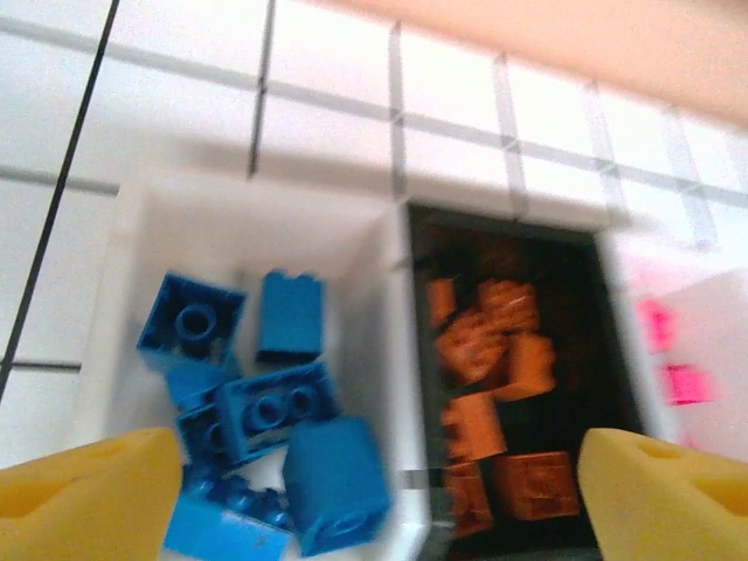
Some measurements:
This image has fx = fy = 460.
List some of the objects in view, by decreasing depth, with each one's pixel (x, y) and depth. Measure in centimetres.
- pink toy brick: [659, 330], 32.1 cm
- pink toy brick: [685, 385], 29.5 cm
- orange toy brick: [510, 306], 28.3 cm
- orange toy brick: [471, 350], 26.6 cm
- orange toy brick: [531, 357], 26.4 cm
- orange toy brick: [441, 292], 26.0 cm
- orange toy brick: [531, 486], 24.5 cm
- black plastic bin: [593, 388], 24.3 cm
- orange toy brick: [472, 420], 23.7 cm
- orange toy brick: [471, 512], 22.9 cm
- blue toy brick: [291, 327], 22.5 cm
- white plastic bin: [212, 229], 21.6 cm
- blue toy brick: [202, 435], 19.5 cm
- blue toy brick: [191, 386], 18.9 cm
- blue toy brick: [257, 414], 18.8 cm
- blue toy brick: [189, 320], 17.6 cm
- blue toy brick: [338, 496], 17.0 cm
- blue toy brick: [206, 524], 17.0 cm

